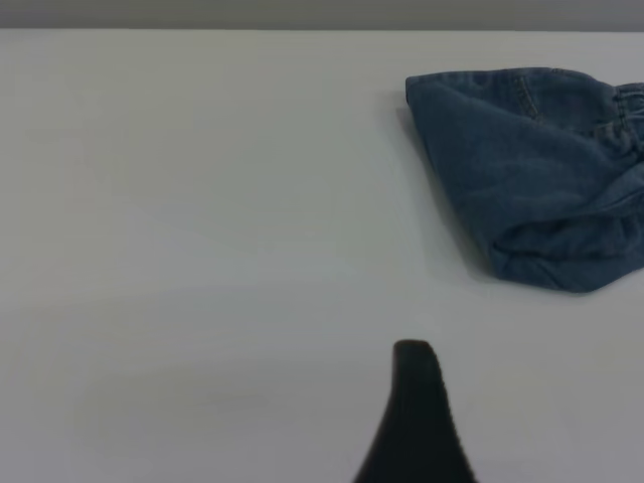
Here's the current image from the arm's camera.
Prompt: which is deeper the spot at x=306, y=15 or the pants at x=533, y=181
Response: The spot at x=306, y=15

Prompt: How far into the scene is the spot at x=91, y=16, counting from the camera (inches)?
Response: 27.4 in

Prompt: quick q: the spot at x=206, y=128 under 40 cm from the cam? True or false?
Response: False

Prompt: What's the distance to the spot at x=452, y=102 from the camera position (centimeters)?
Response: 59.2 cm

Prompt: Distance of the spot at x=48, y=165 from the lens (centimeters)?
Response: 55.4 cm

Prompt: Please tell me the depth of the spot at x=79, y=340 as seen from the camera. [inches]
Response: 18.1 in

